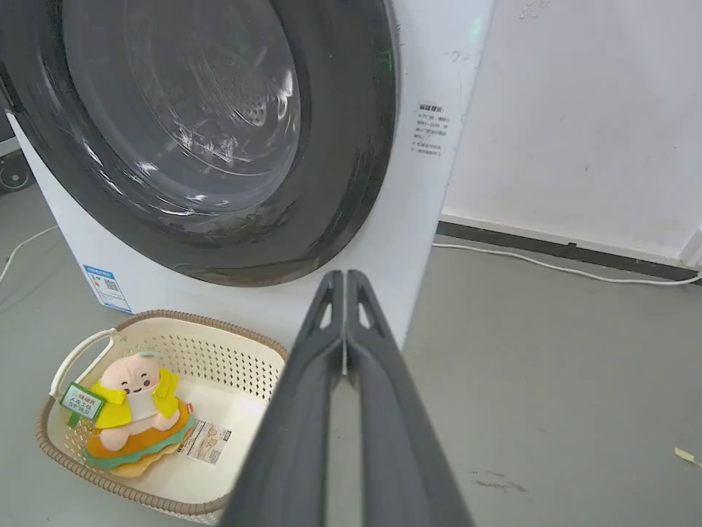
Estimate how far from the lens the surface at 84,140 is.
about 0.439m

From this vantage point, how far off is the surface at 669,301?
about 0.882m

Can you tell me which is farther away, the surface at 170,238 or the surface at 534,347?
the surface at 534,347

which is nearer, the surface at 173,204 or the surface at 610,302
the surface at 173,204

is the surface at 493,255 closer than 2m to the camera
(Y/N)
Y

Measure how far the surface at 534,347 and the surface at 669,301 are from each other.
about 0.423m

